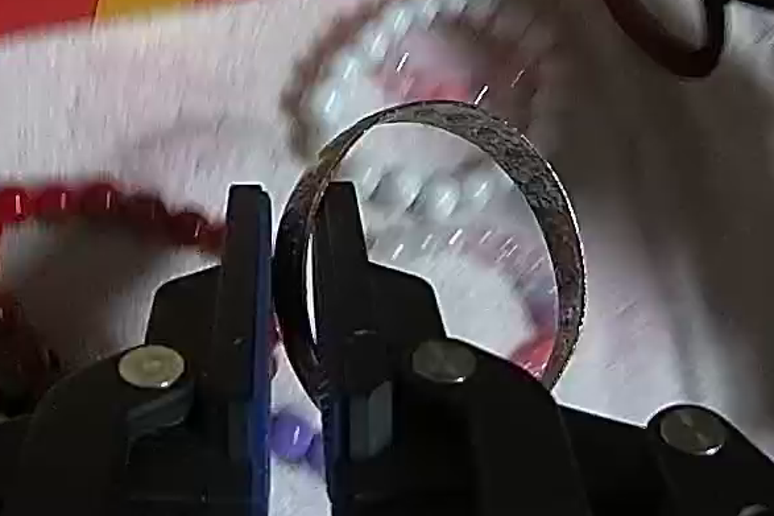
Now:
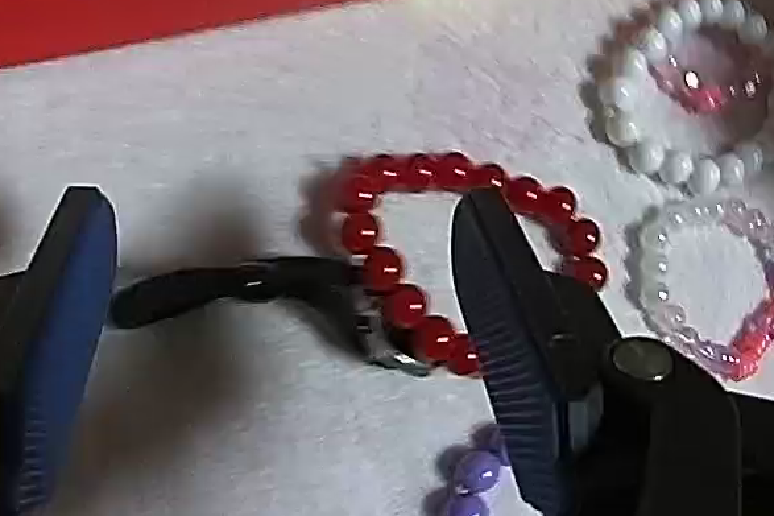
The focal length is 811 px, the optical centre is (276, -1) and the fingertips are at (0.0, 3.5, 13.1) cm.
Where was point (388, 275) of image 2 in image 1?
[0, 318]
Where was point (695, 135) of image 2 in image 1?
[430, 149]
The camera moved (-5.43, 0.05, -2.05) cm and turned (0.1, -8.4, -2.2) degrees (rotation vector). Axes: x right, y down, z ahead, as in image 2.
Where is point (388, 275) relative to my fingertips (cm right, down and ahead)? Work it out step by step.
In image 1: (0, 318)
Lens distortion: too large to triangulate
Depth ≈ 16.3 cm
Right of the camera ≈ 2.3 cm
Down from the camera ≈ 5.8 cm
From the fingertips = (right, down, depth) − fingertips = (2.3, 5.8, 16.3) − (0.0, 3.5, 13.1) = (2.3, 2.3, 3.2) cm
Between the fingers? no
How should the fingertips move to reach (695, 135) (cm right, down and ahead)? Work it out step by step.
In image 1: (430, 149)
Lens distortion: too large to triangulate
Depth ≈ 20.5 cm
Right of the camera ≈ 11.8 cm
Down from the camera ≈ 3.8 cm
From the fingertips = (right, down, depth) − fingertips = (11.8, 3.8, 20.5) − (0.0, 3.5, 13.1) = (11.8, 0.3, 7.4) cm
Between the fingers? no
